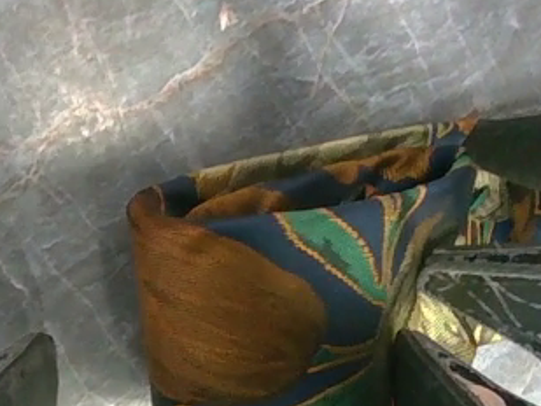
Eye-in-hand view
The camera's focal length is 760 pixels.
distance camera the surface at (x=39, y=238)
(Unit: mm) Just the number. 148
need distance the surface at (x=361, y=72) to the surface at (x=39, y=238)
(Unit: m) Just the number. 0.08
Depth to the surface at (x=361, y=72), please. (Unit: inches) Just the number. 7
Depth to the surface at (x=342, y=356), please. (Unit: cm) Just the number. 13
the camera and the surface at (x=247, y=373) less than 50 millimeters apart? no
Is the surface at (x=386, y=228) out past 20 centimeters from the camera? no
